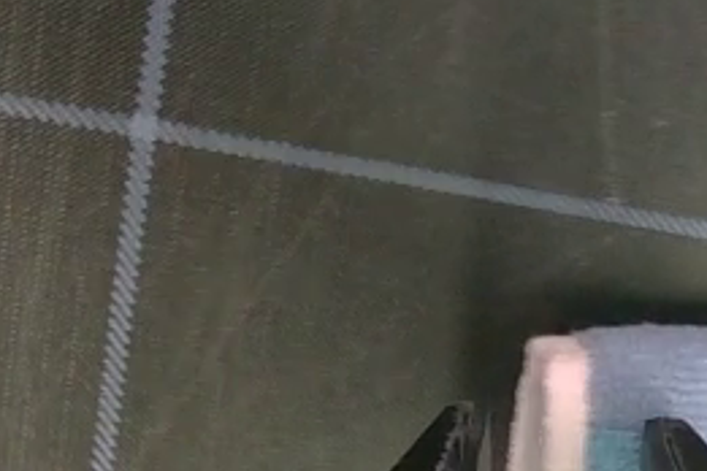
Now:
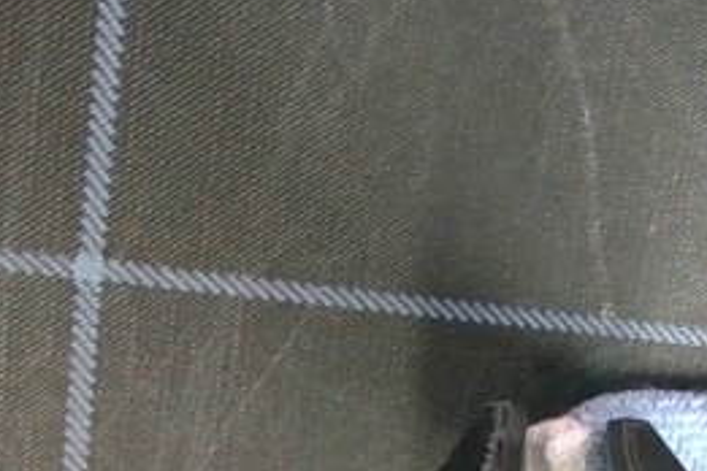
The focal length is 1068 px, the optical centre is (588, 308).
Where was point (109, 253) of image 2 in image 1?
[163, 114]
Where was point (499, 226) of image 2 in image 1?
[518, 110]
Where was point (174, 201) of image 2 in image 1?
[223, 70]
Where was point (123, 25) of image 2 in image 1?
out of view
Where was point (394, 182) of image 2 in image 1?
[423, 64]
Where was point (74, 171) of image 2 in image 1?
[135, 37]
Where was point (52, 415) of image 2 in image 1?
[103, 264]
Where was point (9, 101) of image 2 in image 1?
out of view
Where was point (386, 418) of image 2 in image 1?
[406, 287]
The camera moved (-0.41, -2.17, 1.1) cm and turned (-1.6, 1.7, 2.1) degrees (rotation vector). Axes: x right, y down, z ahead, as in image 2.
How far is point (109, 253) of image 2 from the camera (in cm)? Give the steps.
In image 1: (163, 114)
Lens distortion: small
With the camera's turn undone = (163, 114) rotated by (1.6, -1.7, -2.1) degrees = (116, 97)
Disparity in y = 97 - 253 = -156 px
Pixels from centre = 97 - 308 = -211 px
Depth = (focal length * move down - pixels from centre * move ahead) / disparity = (1068 * (-2.17) - (-211) * 1.1) / (-156) = (-2317.56 - (-232.1)) / (-156) = -2085.46 / (-156) = 13.4 cm
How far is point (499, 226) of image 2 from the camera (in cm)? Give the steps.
In image 1: (518, 110)
Lens distortion: small
With the camera's turn undone = (518, 110) rotated by (1.6, -1.7, -2.1) degrees = (478, 82)
Disparity in y = 82 - 226 = -144 px
Pixels from centre = 82 - 308 = -226 px
Depth = (focal length * move down - pixels from centre * move ahead) / disparity = (1068 * (-2.17) - (-226) * 1.1) / (-144) = (-2317.56 - (-248.6)) / (-144) = -2068.96 / (-144) = 14.4 cm
